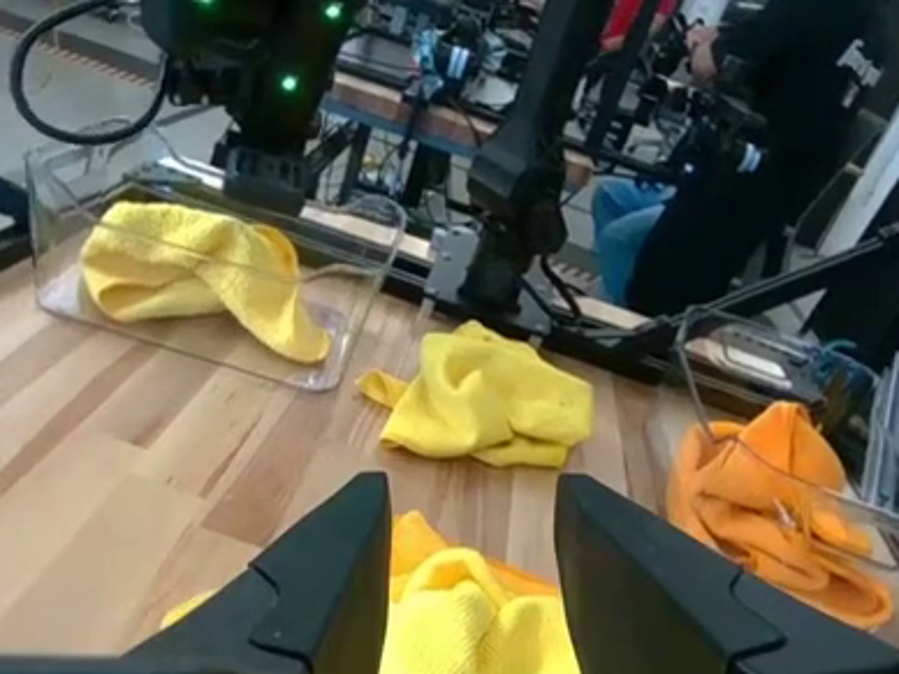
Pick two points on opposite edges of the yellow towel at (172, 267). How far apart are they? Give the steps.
Physical span ≈ 14.7 cm
Edge pixels: (85, 248), (299, 296)
Span in pixels = sqrt((299 - 85)^2 + (296 - 248)^2) = 219 px
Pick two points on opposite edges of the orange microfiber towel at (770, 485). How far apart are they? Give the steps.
Physical span ≈ 13.7 cm
Edge pixels: (686, 435), (871, 546)
Span in pixels = sqrt((871 - 686)^2 + (546 - 435)^2) = 216 px
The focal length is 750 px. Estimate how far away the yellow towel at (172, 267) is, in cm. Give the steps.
Distance from the camera = focal length * physical span / span in pixels = 750 * 14.7 / 219 = 50.3 cm
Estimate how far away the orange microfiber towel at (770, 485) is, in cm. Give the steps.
Distance from the camera = focal length * physical span / span in pixels = 750 * 13.7 / 216 = 47.6 cm
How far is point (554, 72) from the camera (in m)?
0.62
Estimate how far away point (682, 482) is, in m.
0.53
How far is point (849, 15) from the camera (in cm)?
147.8
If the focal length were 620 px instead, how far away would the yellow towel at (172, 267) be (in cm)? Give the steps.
Distance from the camera = focal length * physical span / span in pixels = 620 * 14.7 / 219 = 41.6 cm
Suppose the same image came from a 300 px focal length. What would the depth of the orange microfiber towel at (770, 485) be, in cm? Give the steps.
Distance from the camera = focal length * physical span / span in pixels = 300 * 13.7 / 216 = 19.0 cm
